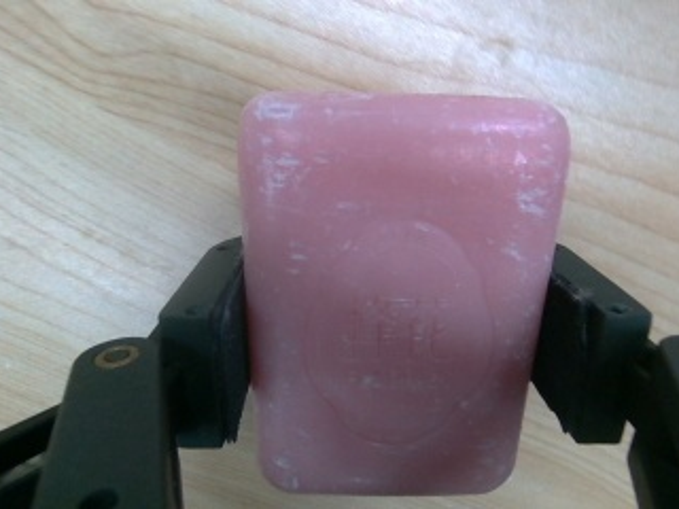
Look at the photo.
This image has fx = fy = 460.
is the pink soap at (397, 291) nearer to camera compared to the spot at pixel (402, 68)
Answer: Yes.
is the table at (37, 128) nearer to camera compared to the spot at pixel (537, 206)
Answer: No.
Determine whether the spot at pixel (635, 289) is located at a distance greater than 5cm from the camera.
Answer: Yes.
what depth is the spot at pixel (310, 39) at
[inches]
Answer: 3.7in.
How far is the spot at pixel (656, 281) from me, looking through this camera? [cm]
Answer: 11.1cm.
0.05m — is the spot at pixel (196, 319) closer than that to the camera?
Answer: No.
